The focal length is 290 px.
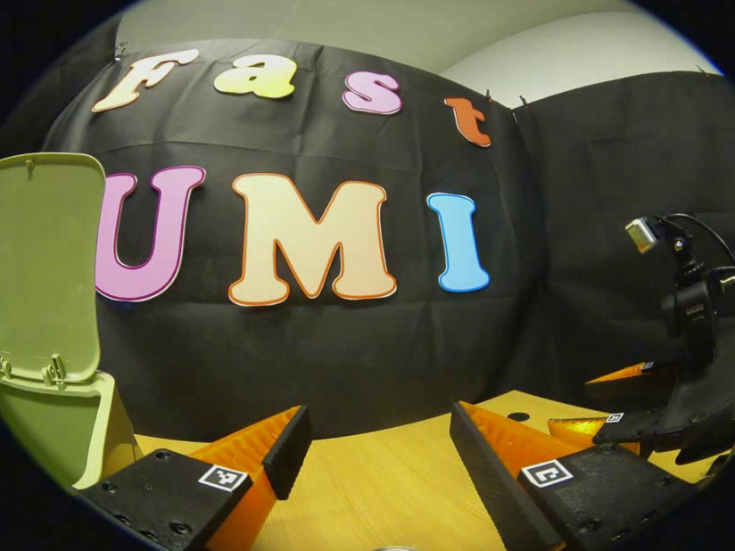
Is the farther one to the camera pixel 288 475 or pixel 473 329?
pixel 473 329

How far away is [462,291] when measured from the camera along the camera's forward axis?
671mm

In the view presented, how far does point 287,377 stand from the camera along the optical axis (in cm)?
49.7

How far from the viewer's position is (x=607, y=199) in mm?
639

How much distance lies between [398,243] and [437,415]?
0.487 meters

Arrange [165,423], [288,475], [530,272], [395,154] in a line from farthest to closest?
[530,272]
[395,154]
[165,423]
[288,475]

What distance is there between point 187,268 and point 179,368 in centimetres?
21.3

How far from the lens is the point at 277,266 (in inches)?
20.28

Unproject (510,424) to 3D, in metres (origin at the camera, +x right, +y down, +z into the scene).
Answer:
(0.063, 0.076, 0.098)

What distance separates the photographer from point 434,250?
0.659 m

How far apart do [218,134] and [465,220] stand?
65.6cm

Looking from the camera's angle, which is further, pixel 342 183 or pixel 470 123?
pixel 470 123

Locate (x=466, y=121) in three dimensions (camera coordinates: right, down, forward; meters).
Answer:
(0.339, -0.617, 0.813)

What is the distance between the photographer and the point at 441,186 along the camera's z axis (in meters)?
0.703

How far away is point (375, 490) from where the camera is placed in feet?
1.089

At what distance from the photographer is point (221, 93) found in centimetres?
49.1

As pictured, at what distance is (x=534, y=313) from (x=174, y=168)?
105.3cm

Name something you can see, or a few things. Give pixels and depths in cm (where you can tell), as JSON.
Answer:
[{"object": "table", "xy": [382, 480], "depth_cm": 36.4}, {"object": "bin", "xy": [47, 417]}]
